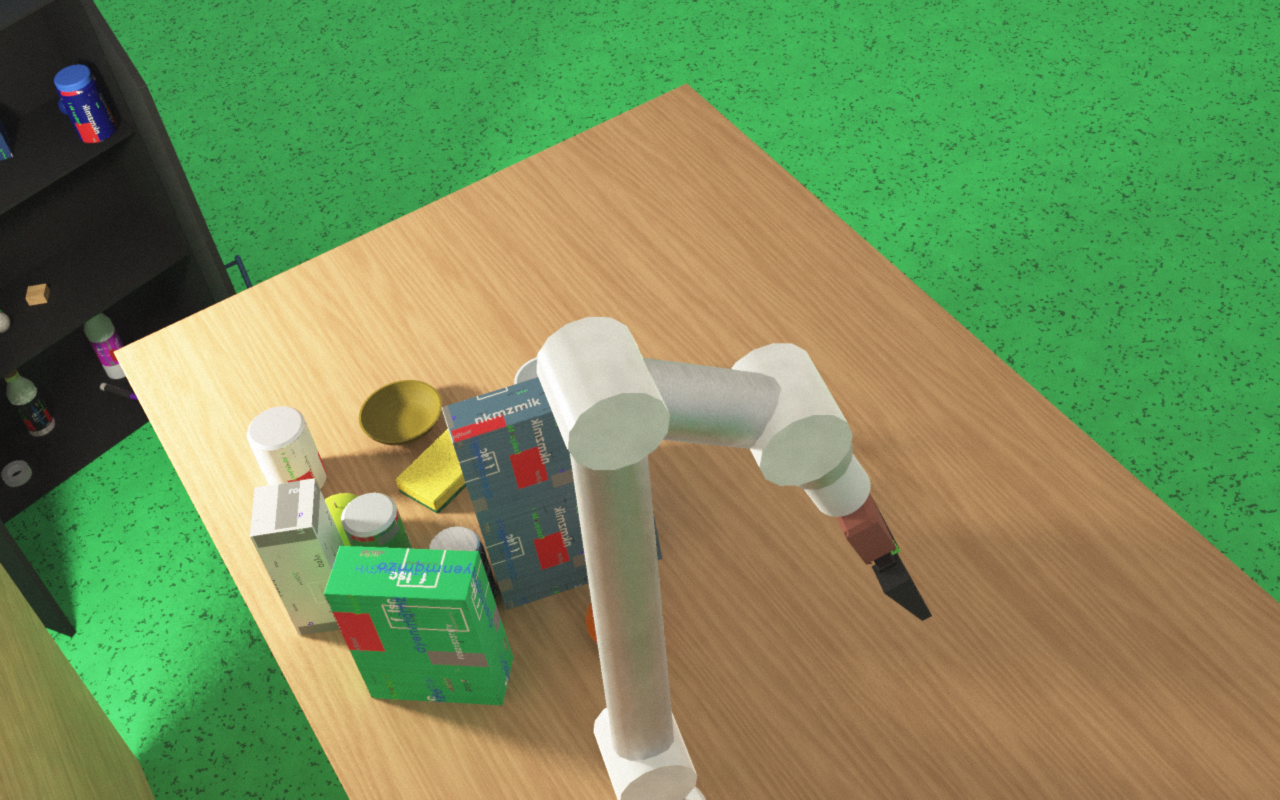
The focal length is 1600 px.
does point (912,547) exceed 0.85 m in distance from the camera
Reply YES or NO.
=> YES
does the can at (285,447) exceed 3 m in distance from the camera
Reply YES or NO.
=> NO
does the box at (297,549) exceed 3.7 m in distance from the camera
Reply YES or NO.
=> NO
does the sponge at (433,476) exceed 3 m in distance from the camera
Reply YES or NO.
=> NO
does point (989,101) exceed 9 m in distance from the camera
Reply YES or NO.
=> NO
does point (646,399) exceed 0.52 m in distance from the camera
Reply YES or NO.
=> YES
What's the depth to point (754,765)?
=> 1.71 m
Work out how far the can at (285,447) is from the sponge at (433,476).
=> 0.19 m
